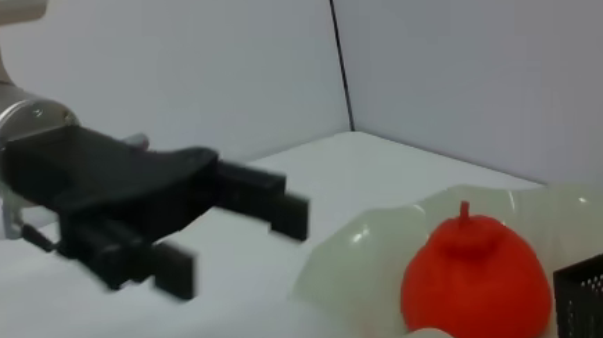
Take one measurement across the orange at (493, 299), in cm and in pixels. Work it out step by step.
Actual size ≈ 8.3 cm
Endpoints: (418, 253), (544, 331)
Apparent size = sqrt((544 - 418)^2 + (331 - 253)^2) = 148 px
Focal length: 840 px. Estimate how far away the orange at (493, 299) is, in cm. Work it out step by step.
Depth = focal length * actual size / apparent size = 840 * 8.3 / 148 = 47.1 cm
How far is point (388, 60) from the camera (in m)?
0.89
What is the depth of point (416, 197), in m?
0.75
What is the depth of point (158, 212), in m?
0.36
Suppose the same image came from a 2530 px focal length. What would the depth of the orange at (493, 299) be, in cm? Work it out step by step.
Depth = focal length * actual size / apparent size = 2530 * 8.3 / 148 = 141.9 cm
